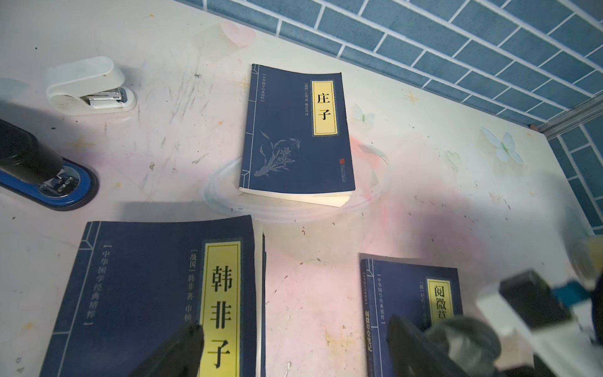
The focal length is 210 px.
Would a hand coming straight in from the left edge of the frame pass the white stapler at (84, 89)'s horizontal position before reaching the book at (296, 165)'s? yes
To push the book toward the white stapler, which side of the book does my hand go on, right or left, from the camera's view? right
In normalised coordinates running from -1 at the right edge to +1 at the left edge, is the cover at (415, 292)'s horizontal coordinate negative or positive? negative
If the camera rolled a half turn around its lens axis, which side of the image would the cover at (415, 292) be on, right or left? left
